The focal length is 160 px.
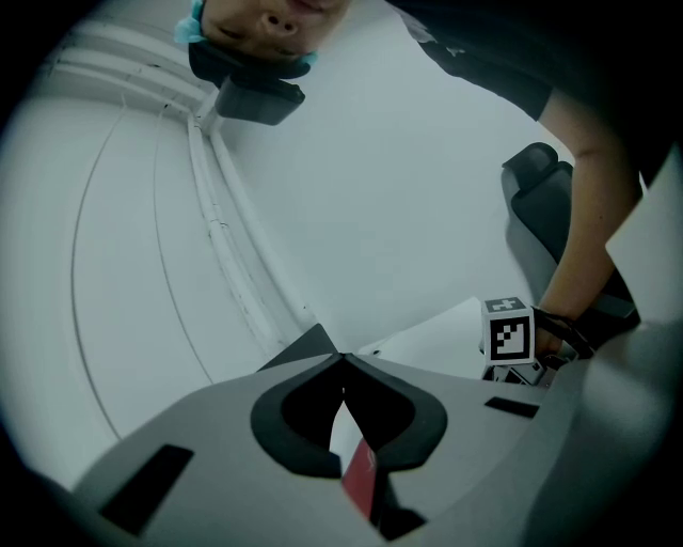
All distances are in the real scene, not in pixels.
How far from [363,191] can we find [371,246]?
0.266 metres

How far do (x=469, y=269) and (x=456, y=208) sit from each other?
0.271 meters

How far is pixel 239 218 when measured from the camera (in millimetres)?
745

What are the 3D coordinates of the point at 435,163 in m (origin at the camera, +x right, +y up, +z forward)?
(0.426, 0.500, 0.591)

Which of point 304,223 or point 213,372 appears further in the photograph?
point 304,223

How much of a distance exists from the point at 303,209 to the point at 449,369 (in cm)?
92.2

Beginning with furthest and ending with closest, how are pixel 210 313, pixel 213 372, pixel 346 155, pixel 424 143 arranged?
pixel 346 155 → pixel 424 143 → pixel 210 313 → pixel 213 372

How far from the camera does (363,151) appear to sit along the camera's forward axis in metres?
0.691

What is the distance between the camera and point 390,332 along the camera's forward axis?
2.444ft

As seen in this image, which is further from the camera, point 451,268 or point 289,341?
point 451,268

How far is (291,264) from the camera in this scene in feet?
2.920

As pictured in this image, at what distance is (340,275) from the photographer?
79.6 centimetres

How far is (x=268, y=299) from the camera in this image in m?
0.659

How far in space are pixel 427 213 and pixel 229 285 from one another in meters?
0.850

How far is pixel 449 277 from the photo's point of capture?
63.0 centimetres

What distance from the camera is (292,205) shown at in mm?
852

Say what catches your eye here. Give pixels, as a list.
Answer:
- black chair [544,204]
- mat [360,482]

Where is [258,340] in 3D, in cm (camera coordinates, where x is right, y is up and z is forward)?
(-29.4, -23.5, 51.1)
